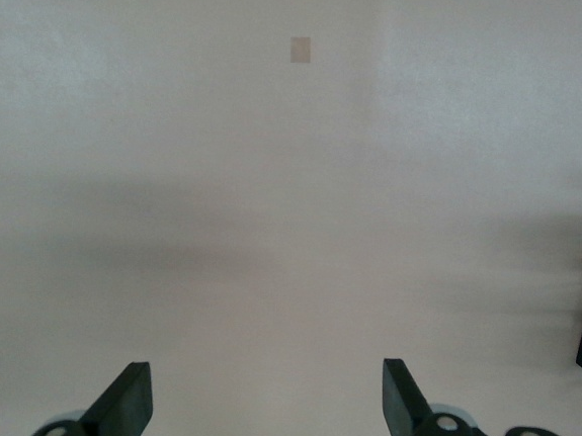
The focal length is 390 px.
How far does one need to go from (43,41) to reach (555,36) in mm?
622

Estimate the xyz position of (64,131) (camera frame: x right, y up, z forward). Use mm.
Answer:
(-287, 110, 495)

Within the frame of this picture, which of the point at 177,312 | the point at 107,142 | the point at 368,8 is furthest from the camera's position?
the point at 177,312

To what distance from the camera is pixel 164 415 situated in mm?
582

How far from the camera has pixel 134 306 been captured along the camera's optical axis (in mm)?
545

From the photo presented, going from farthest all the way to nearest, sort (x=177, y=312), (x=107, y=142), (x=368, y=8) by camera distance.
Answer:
(x=177, y=312) → (x=107, y=142) → (x=368, y=8)

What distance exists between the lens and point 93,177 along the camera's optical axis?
50.7cm

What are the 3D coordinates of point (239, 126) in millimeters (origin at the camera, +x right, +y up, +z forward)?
(-65, 115, 494)

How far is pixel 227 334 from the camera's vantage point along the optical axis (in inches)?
21.81

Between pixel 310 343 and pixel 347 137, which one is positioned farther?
pixel 310 343

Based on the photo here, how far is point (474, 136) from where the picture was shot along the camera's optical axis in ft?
1.633

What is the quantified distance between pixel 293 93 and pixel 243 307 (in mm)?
292

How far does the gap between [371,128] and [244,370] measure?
38.1 cm

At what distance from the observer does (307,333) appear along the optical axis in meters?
0.554

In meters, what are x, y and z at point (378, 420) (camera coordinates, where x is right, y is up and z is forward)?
(0.131, -0.305, 0.585)

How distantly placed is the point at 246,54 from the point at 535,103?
368 millimetres

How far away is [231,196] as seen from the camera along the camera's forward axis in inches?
20.20

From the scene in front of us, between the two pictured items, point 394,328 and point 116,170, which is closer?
point 116,170

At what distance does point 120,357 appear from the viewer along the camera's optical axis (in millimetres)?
561

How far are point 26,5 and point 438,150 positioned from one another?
530 millimetres

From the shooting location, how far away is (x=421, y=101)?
1.603 feet

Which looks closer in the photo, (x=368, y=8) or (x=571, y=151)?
(x=368, y=8)

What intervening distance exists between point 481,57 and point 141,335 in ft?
1.906
